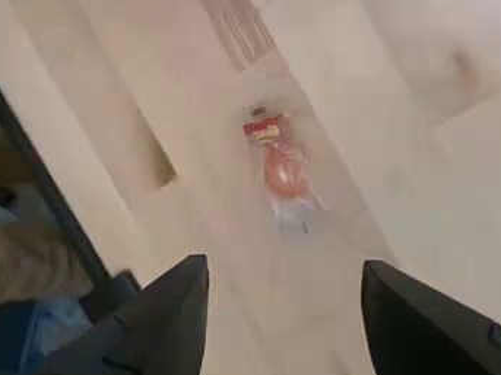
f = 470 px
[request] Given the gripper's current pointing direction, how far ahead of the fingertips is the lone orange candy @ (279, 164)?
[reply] It's 15.8 cm.
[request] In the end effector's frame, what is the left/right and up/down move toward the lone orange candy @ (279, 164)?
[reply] Shift 0.8 cm right and 2.1 cm down.
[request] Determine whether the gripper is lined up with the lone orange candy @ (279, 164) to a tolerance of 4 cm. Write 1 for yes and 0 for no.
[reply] 1
